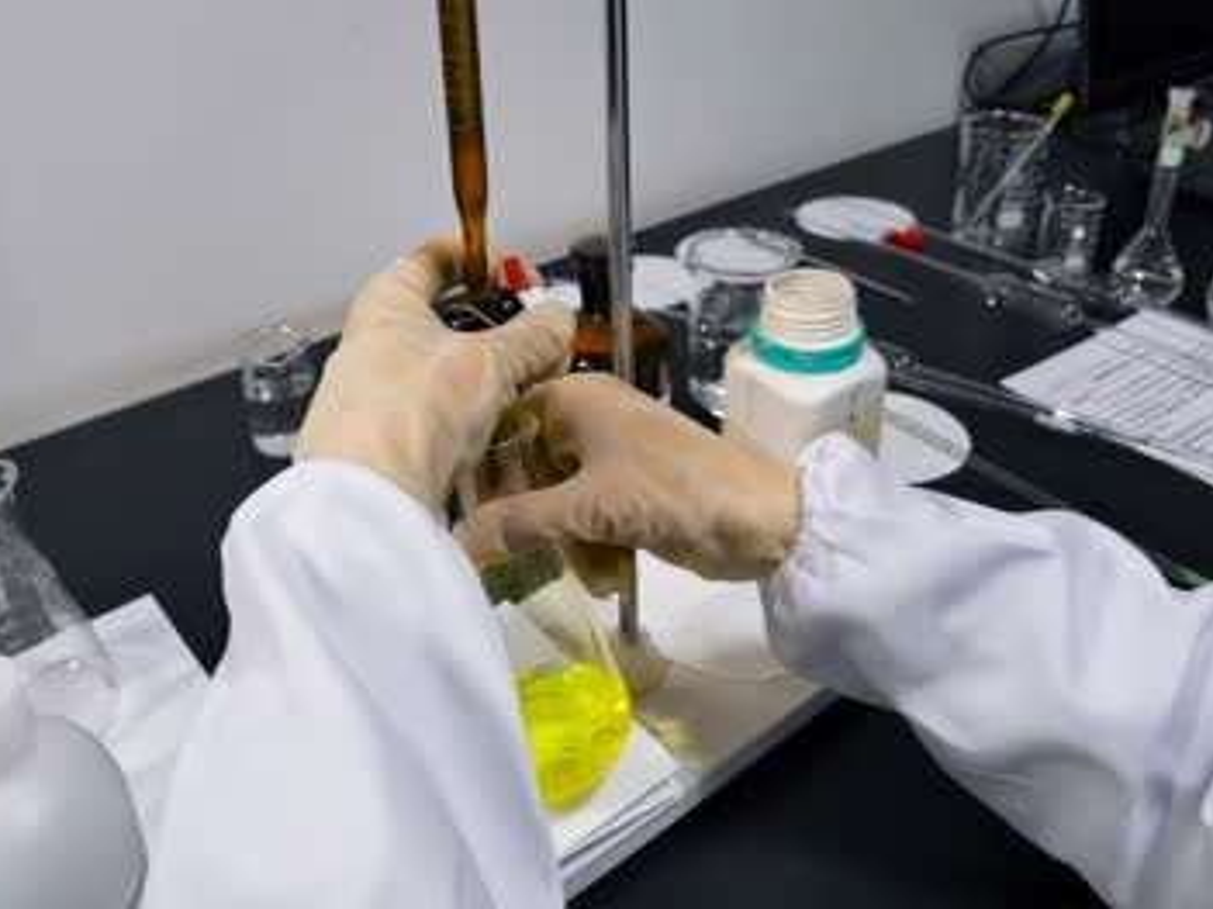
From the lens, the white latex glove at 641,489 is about 21 inches away.
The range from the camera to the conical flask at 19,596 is 24 inches.
